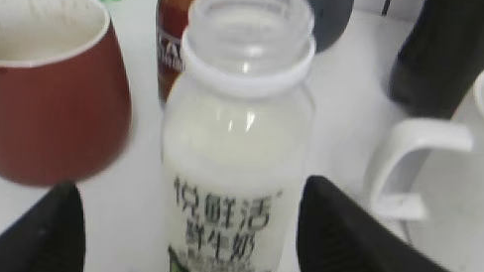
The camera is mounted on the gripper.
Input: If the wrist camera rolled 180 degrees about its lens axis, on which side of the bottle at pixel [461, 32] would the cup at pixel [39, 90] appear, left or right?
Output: right
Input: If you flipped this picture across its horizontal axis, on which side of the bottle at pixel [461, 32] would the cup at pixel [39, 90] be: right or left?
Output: left
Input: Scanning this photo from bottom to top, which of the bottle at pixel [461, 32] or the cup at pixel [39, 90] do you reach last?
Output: the bottle
